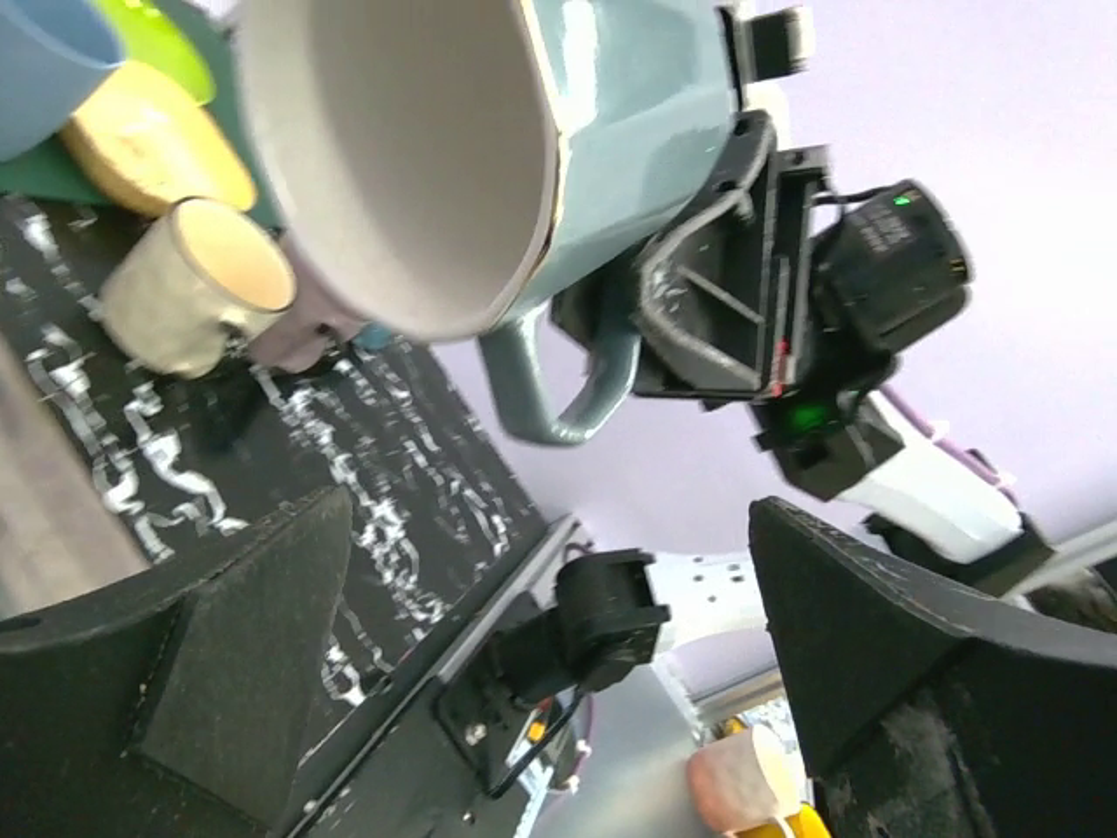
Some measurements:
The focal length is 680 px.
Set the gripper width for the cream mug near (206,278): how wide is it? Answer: 8 cm
